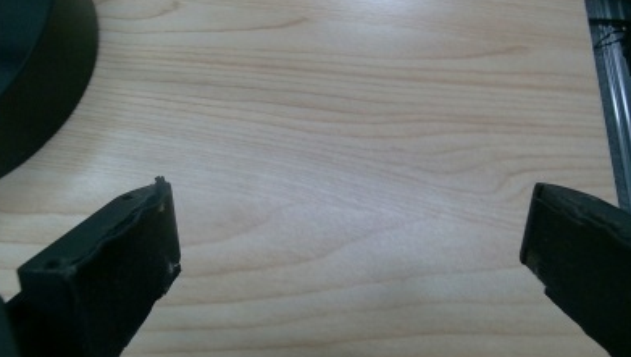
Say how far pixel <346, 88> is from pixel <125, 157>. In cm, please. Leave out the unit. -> 10
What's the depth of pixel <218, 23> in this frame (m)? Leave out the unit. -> 0.17
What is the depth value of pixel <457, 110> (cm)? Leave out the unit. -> 16
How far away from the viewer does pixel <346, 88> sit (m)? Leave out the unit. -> 0.16
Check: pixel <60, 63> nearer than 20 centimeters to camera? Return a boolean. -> true
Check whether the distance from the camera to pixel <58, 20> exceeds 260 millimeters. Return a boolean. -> false
